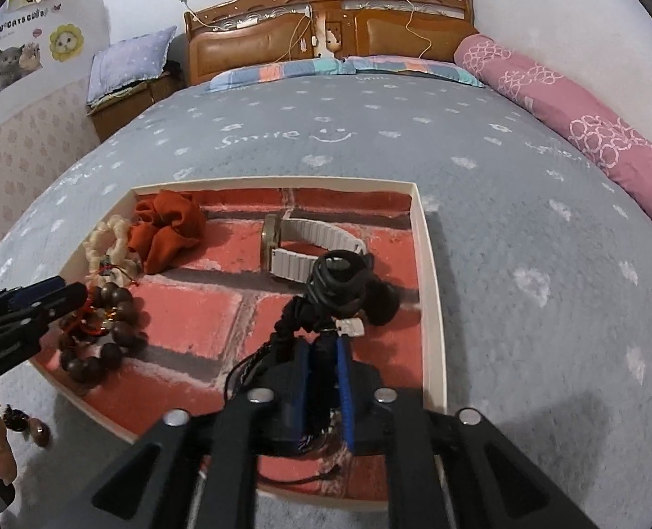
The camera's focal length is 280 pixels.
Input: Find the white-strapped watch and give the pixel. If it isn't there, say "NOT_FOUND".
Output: (x=300, y=235)
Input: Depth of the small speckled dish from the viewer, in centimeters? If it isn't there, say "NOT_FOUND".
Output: NOT_FOUND
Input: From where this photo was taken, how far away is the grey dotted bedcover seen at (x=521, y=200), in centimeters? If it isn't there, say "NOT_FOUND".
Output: 26.4 cm
